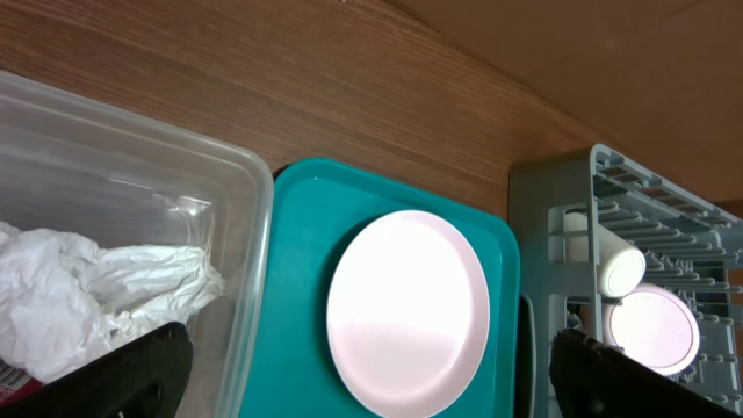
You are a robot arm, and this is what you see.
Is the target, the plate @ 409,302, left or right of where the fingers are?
Right, that's it.
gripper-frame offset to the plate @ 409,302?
Go 3.6 centimeters right, 17.0 centimeters down and 22.0 centimeters forward.
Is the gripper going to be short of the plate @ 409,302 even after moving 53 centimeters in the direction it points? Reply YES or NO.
NO
